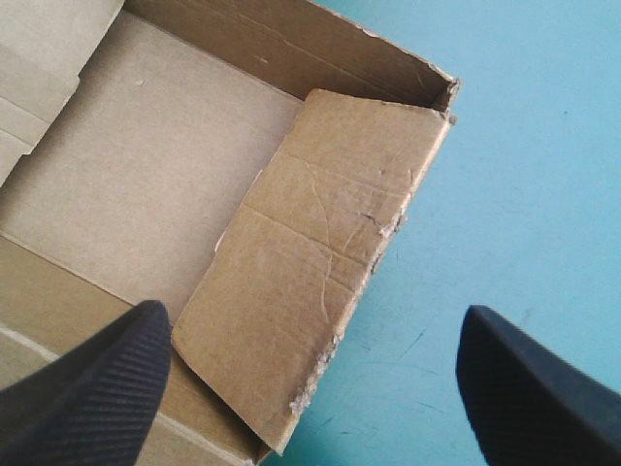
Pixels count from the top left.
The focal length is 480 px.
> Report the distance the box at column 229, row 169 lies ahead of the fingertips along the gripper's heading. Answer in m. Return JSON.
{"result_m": 0.196}
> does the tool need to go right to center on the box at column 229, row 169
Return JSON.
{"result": false}
